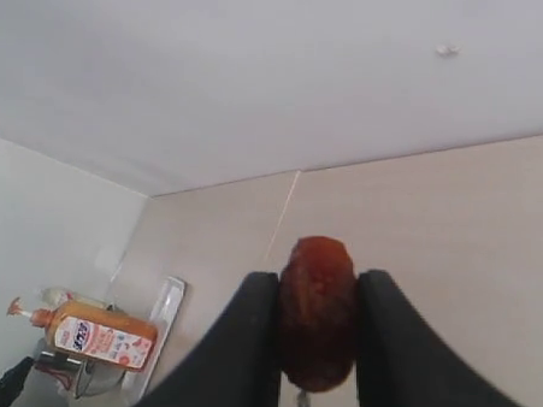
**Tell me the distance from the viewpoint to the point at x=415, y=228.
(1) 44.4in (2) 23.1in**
(2)

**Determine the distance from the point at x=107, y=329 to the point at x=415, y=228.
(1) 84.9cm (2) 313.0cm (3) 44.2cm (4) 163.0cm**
(1)

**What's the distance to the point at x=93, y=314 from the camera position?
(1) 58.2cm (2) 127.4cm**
(2)

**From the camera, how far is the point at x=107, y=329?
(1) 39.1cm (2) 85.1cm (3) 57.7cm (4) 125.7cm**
(4)

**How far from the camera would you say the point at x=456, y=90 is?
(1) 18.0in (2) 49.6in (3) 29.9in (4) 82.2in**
(1)

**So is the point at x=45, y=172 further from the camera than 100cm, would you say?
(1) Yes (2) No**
(1)

